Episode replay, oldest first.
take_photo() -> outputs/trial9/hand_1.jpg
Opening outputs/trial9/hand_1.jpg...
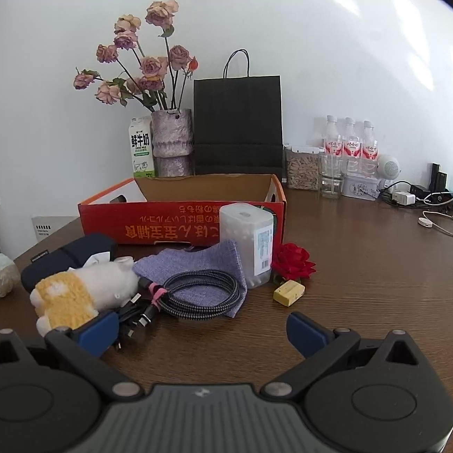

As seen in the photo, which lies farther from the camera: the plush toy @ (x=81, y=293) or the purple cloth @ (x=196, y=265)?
The purple cloth
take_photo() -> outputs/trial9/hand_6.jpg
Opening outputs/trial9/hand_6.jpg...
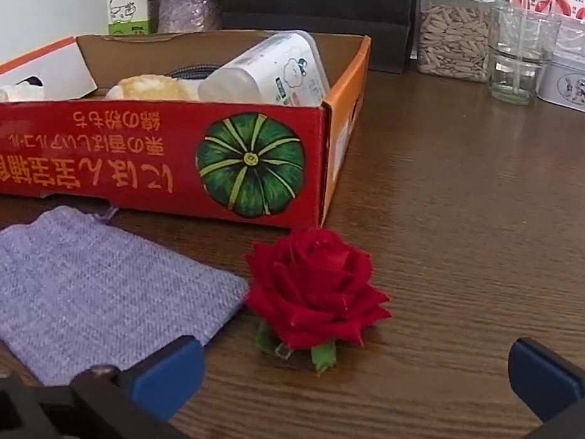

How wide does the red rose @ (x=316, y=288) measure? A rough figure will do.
52 millimetres
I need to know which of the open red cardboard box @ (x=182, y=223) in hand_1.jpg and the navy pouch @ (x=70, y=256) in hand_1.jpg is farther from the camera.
The open red cardboard box
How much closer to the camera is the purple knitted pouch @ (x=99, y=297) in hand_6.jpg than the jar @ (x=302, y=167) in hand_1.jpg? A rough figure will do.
465 millimetres
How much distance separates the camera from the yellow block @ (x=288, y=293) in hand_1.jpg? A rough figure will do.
267 millimetres
